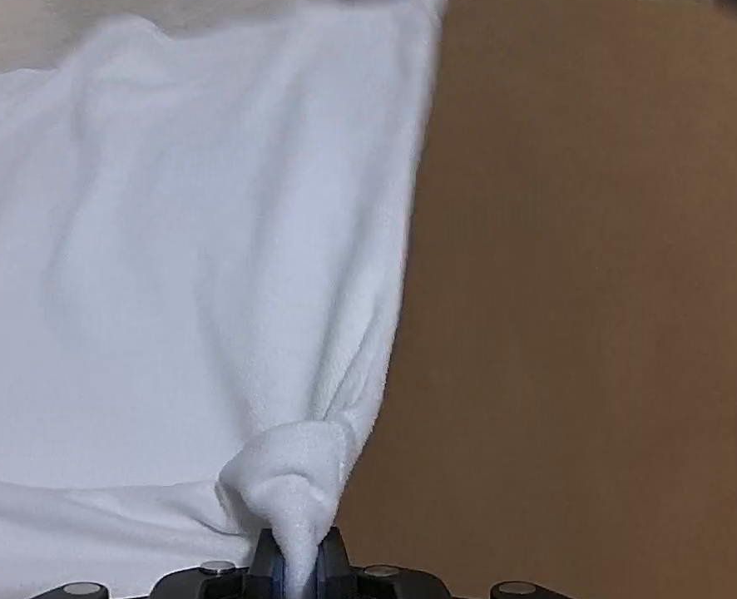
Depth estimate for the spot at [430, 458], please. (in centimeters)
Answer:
17 cm
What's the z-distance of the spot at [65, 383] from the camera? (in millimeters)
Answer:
219 mm
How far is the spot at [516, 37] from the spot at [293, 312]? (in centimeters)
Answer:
28 cm
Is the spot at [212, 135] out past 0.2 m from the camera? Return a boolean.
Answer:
true
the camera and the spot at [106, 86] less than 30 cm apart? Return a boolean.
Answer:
false
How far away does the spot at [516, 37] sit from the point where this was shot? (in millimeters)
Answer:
388 mm
